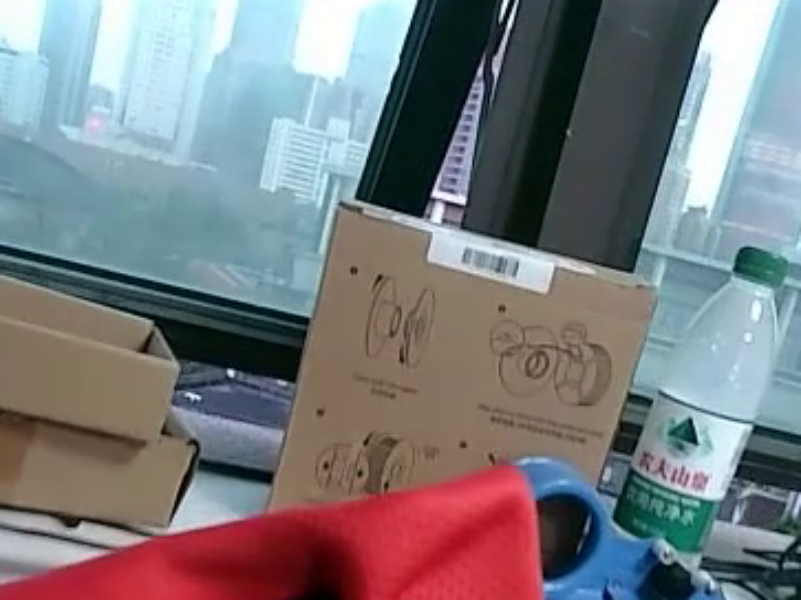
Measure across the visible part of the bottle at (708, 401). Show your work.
Actual span ≈ 5.4 cm
Edges: (662, 384), (753, 418)
Apparent span = √((753 - 662)² + (418 - 384)²) = 97 px
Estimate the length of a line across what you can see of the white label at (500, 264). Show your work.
Actual span ≈ 6.4 cm
Edges: (431, 245), (550, 278)
Apparent span = √((550 - 431)² + (278 - 245)²) = 123 px
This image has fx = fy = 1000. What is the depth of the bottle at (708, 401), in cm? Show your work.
Depth = focal length · actual span / apparent span = 1000 · 5.4 / 97 = 55.7 cm
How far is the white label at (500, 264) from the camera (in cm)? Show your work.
Depth = focal length · actual span / apparent span = 1000 · 6.4 / 123 = 52.0 cm
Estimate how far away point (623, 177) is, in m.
0.61
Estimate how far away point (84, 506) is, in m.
0.47
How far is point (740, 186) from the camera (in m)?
0.83
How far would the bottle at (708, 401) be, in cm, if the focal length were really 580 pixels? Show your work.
Depth = focal length · actual span / apparent span = 580 · 5.4 / 97 = 32.3 cm
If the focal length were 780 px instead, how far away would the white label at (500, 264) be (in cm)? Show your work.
Depth = focal length · actual span / apparent span = 780 · 6.4 / 123 = 40.6 cm
